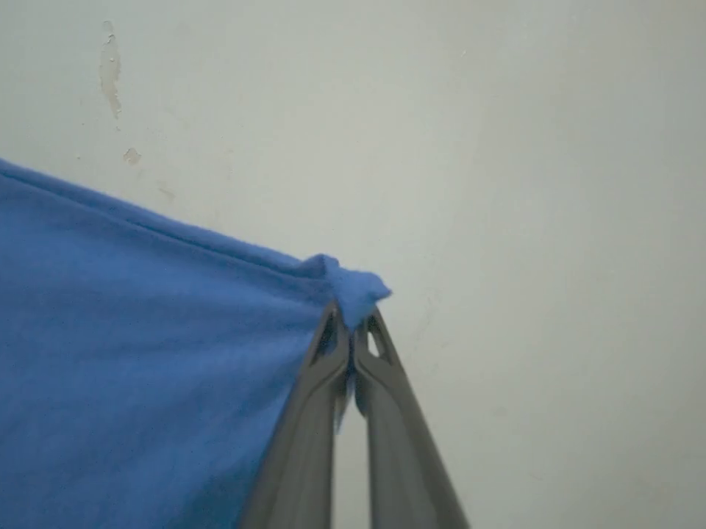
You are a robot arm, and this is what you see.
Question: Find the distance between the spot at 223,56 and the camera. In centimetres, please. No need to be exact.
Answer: 36 centimetres

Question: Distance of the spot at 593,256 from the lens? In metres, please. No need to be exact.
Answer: 0.36 metres

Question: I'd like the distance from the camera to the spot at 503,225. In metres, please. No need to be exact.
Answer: 0.36 metres

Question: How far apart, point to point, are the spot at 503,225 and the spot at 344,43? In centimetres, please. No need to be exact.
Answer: 24 centimetres

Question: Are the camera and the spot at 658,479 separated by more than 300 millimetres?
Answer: Yep

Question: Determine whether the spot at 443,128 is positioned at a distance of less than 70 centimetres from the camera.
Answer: Yep

